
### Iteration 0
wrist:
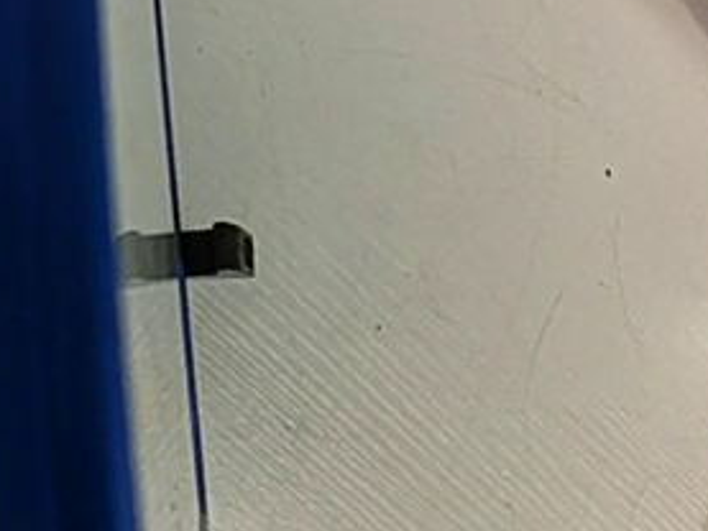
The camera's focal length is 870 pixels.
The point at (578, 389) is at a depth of 365 mm.
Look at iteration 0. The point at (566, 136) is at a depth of 396 mm.
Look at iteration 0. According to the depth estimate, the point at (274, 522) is 263 mm from the camera.

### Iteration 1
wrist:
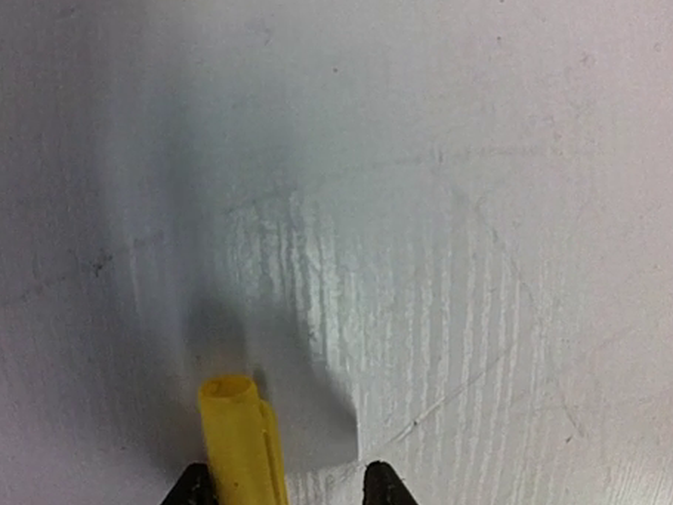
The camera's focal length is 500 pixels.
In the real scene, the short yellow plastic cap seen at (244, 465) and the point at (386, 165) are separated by 61 mm, point to point.
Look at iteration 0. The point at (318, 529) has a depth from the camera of 272 mm.

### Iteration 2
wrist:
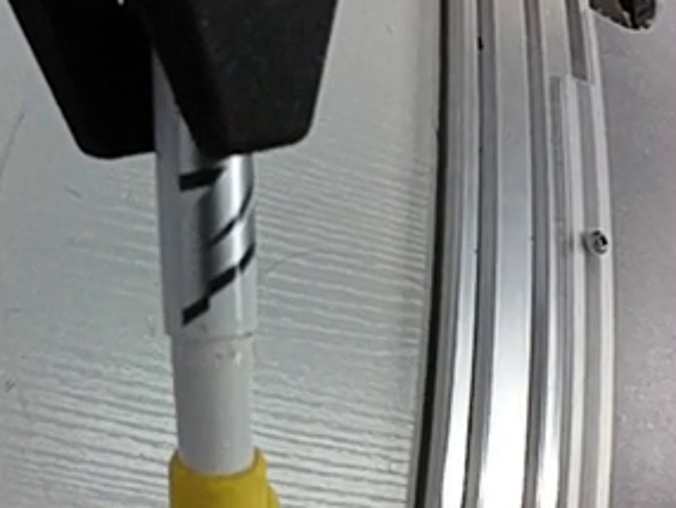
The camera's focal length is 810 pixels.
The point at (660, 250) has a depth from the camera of 388 mm.

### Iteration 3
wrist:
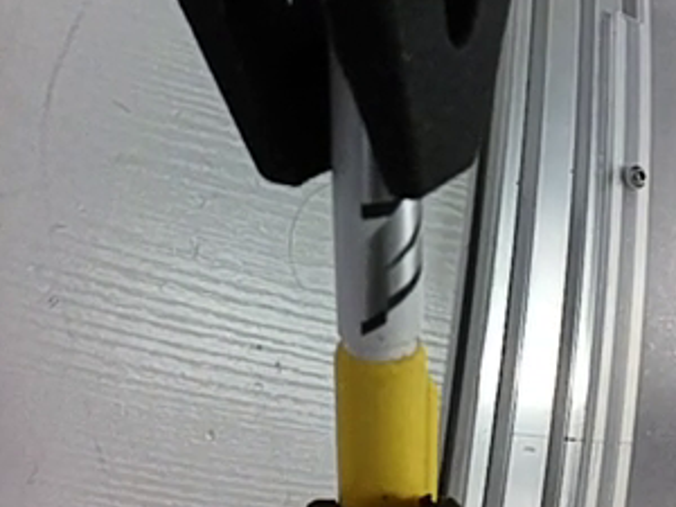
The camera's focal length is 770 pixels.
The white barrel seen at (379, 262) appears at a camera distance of 82 mm.
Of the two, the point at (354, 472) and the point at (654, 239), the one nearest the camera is the point at (354, 472).
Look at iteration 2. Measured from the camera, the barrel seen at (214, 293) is 79 mm away.
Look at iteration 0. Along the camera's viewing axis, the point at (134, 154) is 256 mm out.
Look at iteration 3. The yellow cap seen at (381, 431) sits 88 mm from the camera.
